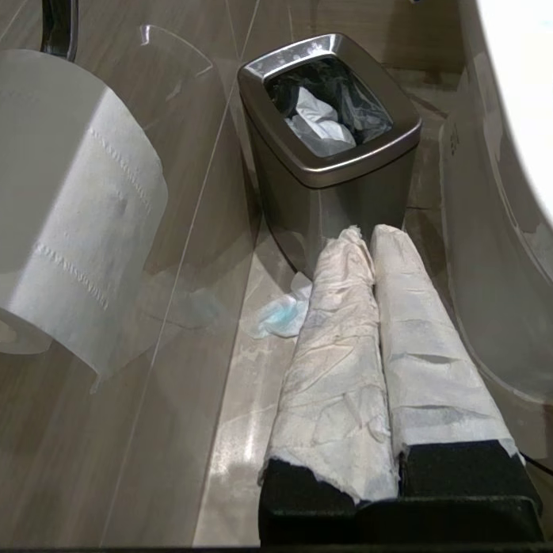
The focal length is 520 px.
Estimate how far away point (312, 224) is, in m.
0.694
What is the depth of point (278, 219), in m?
0.784
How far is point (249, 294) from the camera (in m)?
0.871
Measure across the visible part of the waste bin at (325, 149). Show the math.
Actual size ≈ 23.0 cm
Edge pixels: (258, 178), (415, 112)
Size in pixels = sqrt((415 - 258)^2 + (178 - 112)^2) = 170 px
